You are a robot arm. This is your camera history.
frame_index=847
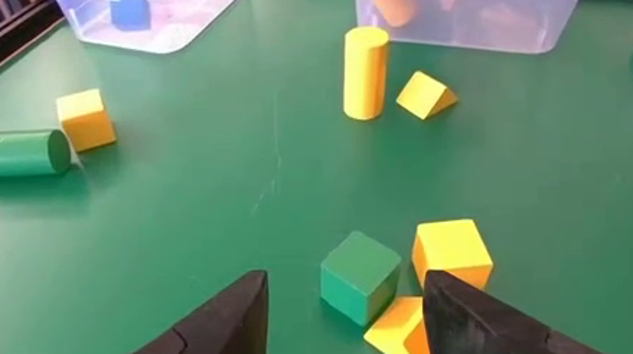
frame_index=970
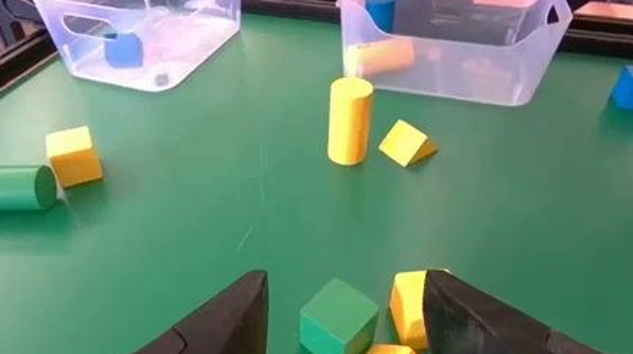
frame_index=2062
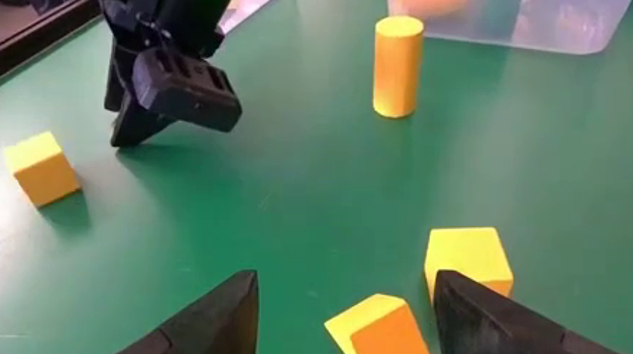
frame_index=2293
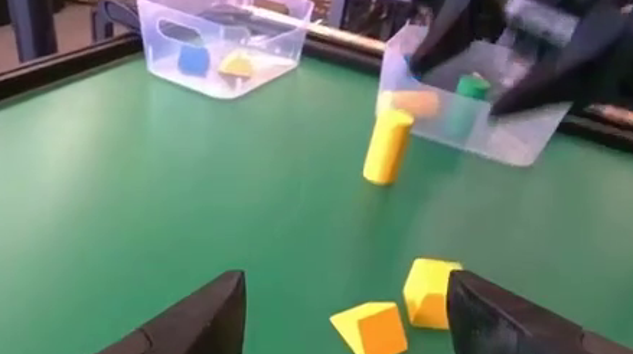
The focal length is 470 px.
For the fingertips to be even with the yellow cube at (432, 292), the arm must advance 146 mm.
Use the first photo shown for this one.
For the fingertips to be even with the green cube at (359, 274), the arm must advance 104 mm.
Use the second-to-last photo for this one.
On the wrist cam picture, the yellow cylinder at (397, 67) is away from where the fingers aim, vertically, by 42 mm up.
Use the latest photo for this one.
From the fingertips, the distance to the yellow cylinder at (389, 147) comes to 307 mm.
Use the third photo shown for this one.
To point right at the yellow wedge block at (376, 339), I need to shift 18 mm right and 59 mm down.
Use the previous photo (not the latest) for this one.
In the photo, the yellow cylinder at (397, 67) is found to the right of the gripper.
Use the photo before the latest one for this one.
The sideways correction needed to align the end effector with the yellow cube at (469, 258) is 58 mm right.
